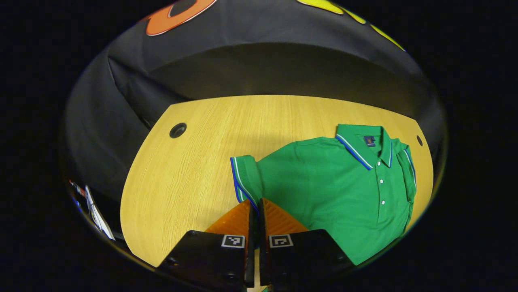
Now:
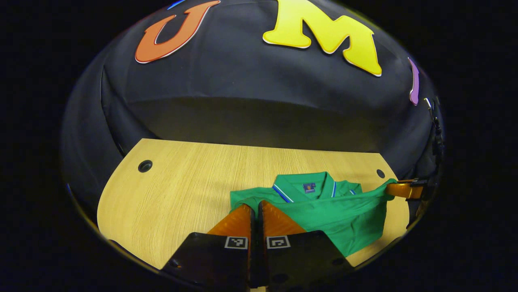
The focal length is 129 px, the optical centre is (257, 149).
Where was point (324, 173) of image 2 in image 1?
[380, 128]
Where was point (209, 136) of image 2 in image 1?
[252, 86]
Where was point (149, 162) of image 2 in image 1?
[183, 125]
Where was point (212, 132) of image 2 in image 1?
[257, 82]
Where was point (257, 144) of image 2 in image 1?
[308, 95]
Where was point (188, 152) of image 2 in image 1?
[229, 106]
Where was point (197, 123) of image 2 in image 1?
[238, 74]
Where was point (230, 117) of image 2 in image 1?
[278, 63]
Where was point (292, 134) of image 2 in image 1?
[345, 84]
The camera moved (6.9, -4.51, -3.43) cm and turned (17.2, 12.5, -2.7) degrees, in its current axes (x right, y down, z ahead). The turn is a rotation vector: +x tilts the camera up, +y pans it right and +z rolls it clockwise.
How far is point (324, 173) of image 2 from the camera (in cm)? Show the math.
In image 1: (380, 128)
Lens distortion: too large to triangulate
Depth by eye ≈ 31.2 cm
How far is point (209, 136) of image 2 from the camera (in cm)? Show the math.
In image 1: (252, 86)
Lens distortion: too large to triangulate
Depth by eye ≈ 37.0 cm
